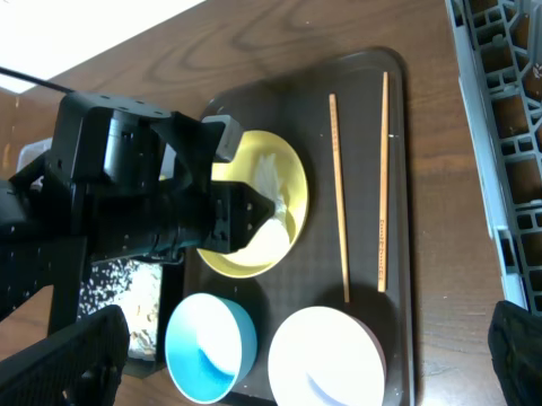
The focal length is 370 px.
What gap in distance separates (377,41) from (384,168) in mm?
155

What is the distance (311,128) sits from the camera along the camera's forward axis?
0.443 metres

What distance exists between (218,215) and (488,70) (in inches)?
11.33

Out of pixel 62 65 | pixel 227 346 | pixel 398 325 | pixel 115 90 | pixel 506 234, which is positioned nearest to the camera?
pixel 506 234

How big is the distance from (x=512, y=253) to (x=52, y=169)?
314 mm

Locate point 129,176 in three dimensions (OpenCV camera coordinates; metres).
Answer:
(-0.097, -0.018, 0.262)

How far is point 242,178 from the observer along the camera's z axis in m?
0.490

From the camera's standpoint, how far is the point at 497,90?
0.317 metres

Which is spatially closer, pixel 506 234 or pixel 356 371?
pixel 506 234

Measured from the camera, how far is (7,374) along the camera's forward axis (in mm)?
65

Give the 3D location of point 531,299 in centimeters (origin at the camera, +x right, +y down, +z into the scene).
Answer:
(21.0, 7.8, 27.7)

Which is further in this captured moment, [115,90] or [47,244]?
[115,90]

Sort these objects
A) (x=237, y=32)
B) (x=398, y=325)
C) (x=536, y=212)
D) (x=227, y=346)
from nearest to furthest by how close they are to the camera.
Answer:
(x=536, y=212) → (x=398, y=325) → (x=227, y=346) → (x=237, y=32)

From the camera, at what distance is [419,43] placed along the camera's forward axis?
1.259 feet

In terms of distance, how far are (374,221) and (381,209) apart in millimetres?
15

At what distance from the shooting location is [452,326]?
1.057ft

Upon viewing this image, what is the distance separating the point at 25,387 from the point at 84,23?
0.771 metres

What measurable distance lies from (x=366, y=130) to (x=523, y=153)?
0.515 ft

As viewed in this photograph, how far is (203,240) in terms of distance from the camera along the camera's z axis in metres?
0.346

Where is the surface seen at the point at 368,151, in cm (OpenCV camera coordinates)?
(10.8, -5.6, 39.5)

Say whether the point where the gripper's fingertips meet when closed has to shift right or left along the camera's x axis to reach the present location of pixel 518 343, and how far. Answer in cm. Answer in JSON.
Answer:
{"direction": "right", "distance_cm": 4.8}

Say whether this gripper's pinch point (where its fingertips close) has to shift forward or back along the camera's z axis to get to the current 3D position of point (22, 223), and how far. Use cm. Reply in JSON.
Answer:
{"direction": "forward", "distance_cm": 13.9}

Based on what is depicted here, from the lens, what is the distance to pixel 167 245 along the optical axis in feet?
1.034

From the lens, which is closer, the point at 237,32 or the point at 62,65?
the point at 237,32

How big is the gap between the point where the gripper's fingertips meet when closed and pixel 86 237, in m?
0.210

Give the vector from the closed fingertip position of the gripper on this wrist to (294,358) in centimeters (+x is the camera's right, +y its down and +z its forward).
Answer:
(1.6, 12.3, 27.6)

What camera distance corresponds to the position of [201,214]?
336 mm
